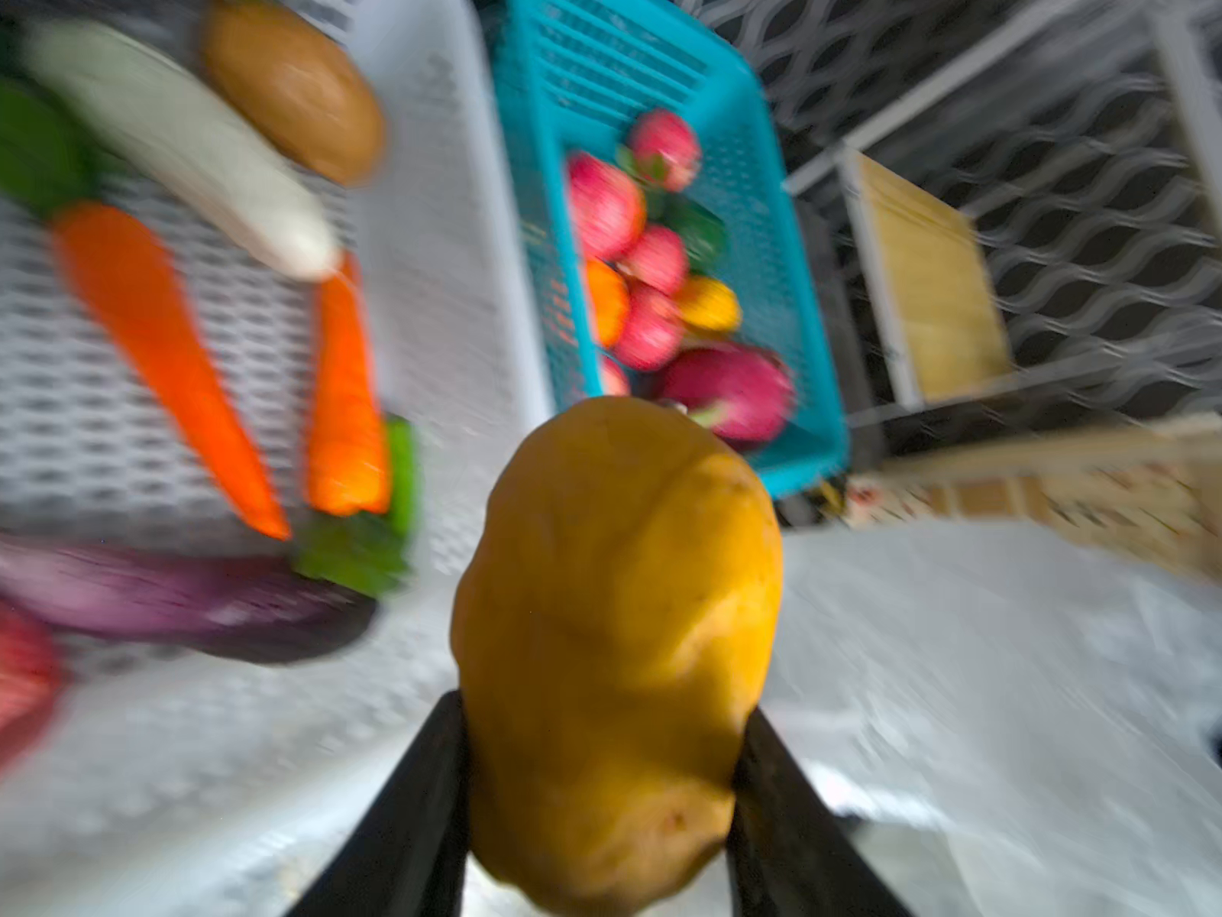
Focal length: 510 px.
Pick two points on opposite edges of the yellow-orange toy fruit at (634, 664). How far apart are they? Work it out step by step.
Actual span: about 5.2 cm
Edge pixels: (452, 621), (759, 694)
Apparent span = sqrt((759 - 452)^2 + (694 - 621)^2) = 316 px
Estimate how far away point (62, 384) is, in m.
0.22
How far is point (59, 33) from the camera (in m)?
0.20
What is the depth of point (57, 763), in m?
0.20
